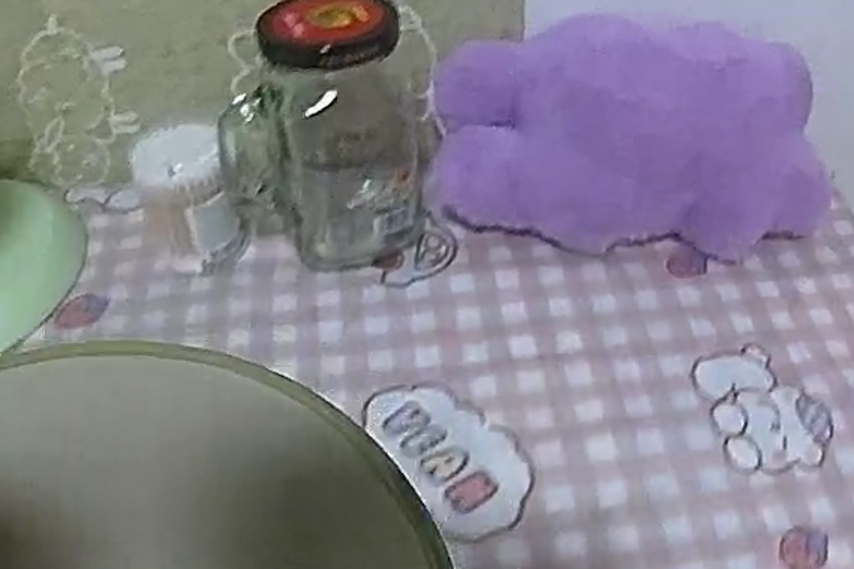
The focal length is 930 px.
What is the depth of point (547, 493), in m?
0.408
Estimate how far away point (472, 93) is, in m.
0.507
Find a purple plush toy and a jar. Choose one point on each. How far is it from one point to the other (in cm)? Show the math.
Purple plush toy: pixel (592, 134), depth: about 47.7 cm
Jar: pixel (325, 134), depth: about 45.1 cm
Offset across the image: about 14.1 cm
Depth offset = 47.7 - 45.1 = 2.6 cm
Straight-line distance = sqrt(offset across the image^2 + depth offset^2) = sqrt(14.1^2 + 2.6^2) = 14.3 cm
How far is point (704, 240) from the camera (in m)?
0.496
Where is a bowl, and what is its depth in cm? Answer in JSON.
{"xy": [101, 512], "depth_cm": 15.1}
